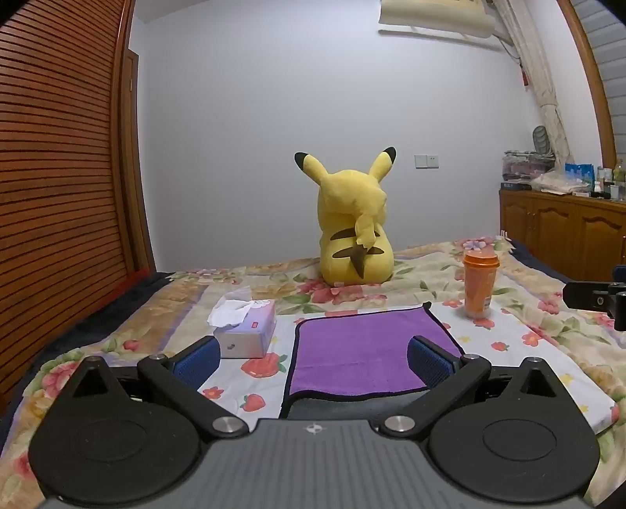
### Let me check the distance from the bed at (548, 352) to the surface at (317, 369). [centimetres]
41.3 cm.

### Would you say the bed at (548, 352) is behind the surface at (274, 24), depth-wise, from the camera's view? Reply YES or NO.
NO.

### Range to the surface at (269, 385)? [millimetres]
420 mm.

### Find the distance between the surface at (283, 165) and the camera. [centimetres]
176.2 cm.

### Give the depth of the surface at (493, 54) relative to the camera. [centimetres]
146.8 cm.

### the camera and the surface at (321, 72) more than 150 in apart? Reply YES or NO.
NO.

